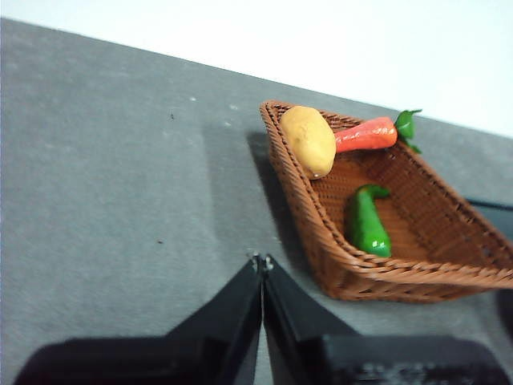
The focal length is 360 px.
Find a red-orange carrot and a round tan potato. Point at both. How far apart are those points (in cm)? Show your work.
Red-orange carrot: pixel (366, 135), depth ≈ 45.5 cm
Round tan potato: pixel (309, 140), depth ≈ 38.7 cm
Offset across the image ≈ 8.2 cm
Depth offset = 45.5 − 38.7 = 6.8 cm
Straight-line distance = √(offset across the image² + depth offset²) = √(8.2² + 6.8²) = 10.7 cm
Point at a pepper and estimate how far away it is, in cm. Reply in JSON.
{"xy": [368, 222], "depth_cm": 32.8}
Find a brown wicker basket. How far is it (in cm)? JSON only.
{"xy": [320, 241], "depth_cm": 25.5}
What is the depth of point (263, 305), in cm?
11.7
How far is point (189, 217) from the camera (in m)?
0.324
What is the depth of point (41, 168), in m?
0.319
